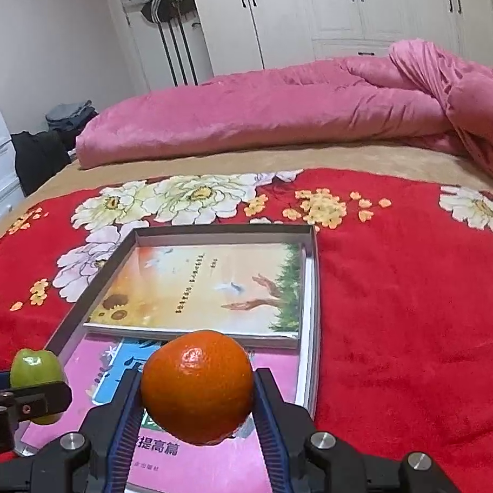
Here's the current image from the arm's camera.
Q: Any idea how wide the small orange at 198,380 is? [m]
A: Roughly 0.038 meters
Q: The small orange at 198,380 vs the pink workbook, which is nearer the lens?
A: The small orange
